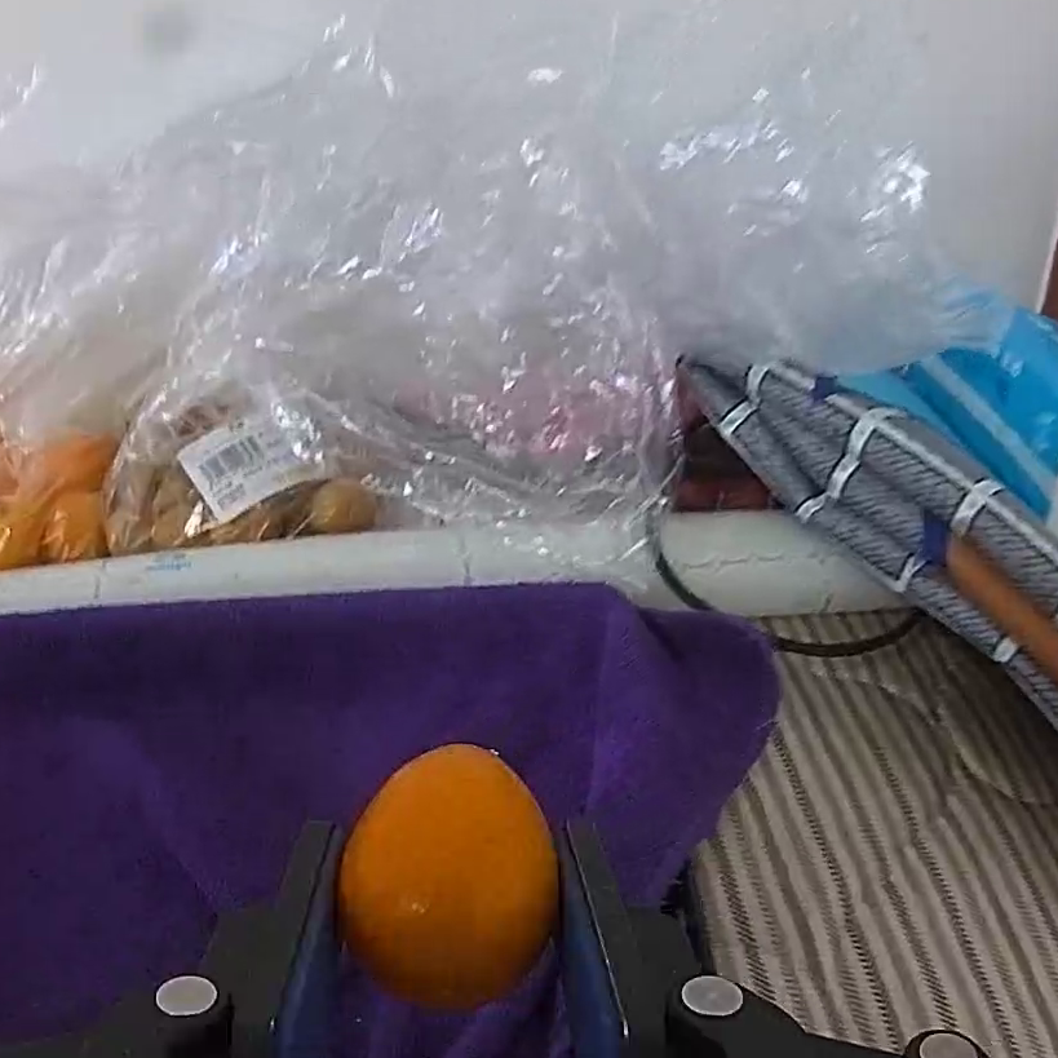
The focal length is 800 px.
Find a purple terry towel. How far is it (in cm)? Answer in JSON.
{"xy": [13, 822], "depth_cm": 21.2}
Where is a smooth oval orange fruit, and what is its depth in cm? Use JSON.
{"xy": [450, 880], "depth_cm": 10.0}
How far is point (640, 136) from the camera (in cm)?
18.1
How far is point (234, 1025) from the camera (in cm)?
7.2
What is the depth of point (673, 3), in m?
0.26
